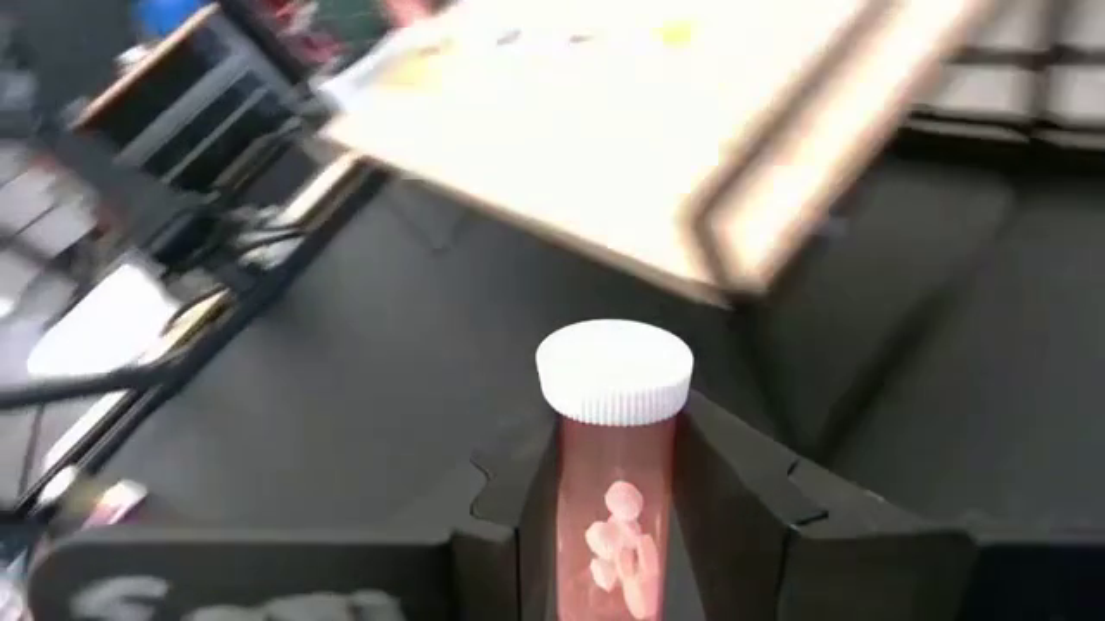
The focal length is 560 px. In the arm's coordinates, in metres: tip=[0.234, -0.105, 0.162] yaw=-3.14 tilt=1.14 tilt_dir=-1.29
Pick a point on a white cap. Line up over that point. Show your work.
White cap: pixel (615, 373)
Going straight down, the gripper lands at: (608, 407)
Error right in the image ≈ 0.009 m
Error up in the image ≈ -0.006 m, ignoring height (the point only appears above the landing spot because of the viewpoint)
Image right, in the arm's axes = (cos(yaw), sin(yaw)) = (cos(-3.14), sin(-3.14)) = (-1.000, -0.002)
Image up, in the arm's axes = (-sin(yaw), cos(yaw)) = (0.002, -1.000)
Move = error right × image right + error up × image up = 0.009 × (-1.000, -0.002) + (-0.006) × (0.002, -1.000) = (-0.009, 0.006) m
Target = tip + move = (0.234, -0.105) + (-0.009, 0.006) = (0.225, -0.099) m
Length of the move = √((-0.009)² + 0.006²) = 0.011 m
Lined up to begin with (within 0.02 m)? 0.011 < 0.02, so yes
